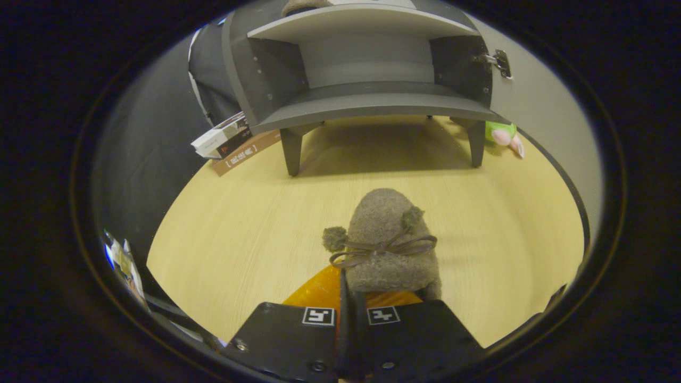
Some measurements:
- In the actual world, the spot at pixel <467, 125> is how far from the dark grey shoe cabinet at <372, 103> (cm)? Answer in JSON.
- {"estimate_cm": 18.2}
- Straight-line distance, the spot at pixel <343, 142> to the spot at pixel <254, 219> (cm)? Answer in JSON.
- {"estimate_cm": 26.9}
- Judging from the image, how far is the spot at pixel <341, 186> from the spot at pixel <478, 249> (cm)? Answer in JSON.
- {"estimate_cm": 22.5}
- Report the point-to-point distance between the spot at pixel <384, 156> and the spot at pixel <457, 191>. Report lengths in cm. Answer in JSON.
- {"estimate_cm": 15.4}
- Hey, which is nearer the camera, the spot at pixel <254, 219> or the dark grey shoe cabinet at <372, 103>? Answer in JSON.
- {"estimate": "dark grey shoe cabinet at <372, 103>"}
- Estimate how far from the lens the spot at pixel <467, 125> is. Report lengths in cm. Answer in JSON.
- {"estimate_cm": 22.1}
